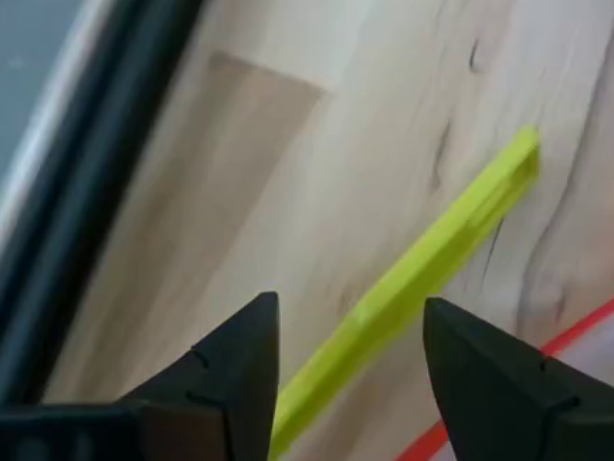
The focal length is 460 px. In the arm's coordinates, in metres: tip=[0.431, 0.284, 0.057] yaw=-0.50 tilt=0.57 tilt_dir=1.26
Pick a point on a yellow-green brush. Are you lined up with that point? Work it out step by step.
Yellow-green brush: pixel (410, 282)
Spot straight below the gripper: (360, 317)
Offset right in the picture ≈ 0.014 m
Offset up in the picture ≈ 0.010 m
Picture right, in the arm's axes = (cos(yaw), sin(yaw)) = (cos(-0.50), sin(-0.50)) = (0.878, -0.479)
Picture up, in the arm's axes = (-sin(yaw), cos(yaw)) = (0.479, 0.878)
Move = offset right × picture right + offset up × picture up = 0.014 × (0.878, -0.479) + 0.010 × (0.479, 0.878) = (0.017, 0.002) m
Goal = tip + move = (0.431, 0.284) + (0.017, 0.002) = (0.448, 0.286) m
Length of the move = √(0.017² + 0.002²) = 0.017 m
Lined up (within 0.02 m)? 0.017 < 0.02, so yes
